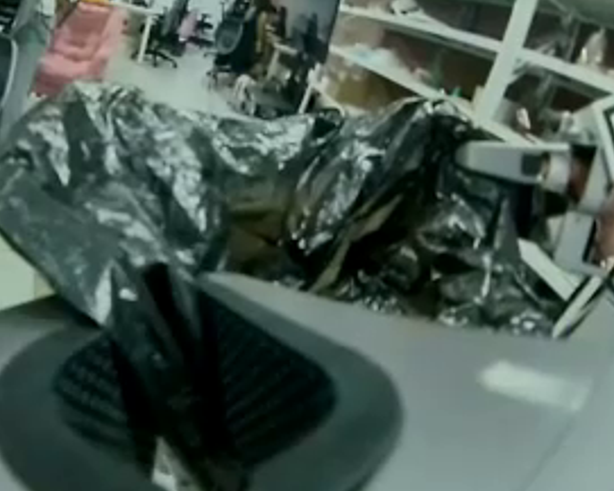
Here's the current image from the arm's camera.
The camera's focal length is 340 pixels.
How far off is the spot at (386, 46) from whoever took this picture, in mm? Relative to the camera, the spot at (386, 46) sits at a depth of 3503 mm.
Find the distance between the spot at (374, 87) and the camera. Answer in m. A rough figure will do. The depth of the spot at (374, 87) is 3.12 m.
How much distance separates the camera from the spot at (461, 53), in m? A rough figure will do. From the viewpoint of this photo, the spot at (461, 53) is 2.72 m away.
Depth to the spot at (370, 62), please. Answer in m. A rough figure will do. Along the camera's viewing axis, the spot at (370, 62) is 2.83 m out.
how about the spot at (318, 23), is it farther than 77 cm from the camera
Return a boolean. true
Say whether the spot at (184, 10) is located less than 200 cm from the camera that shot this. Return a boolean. false
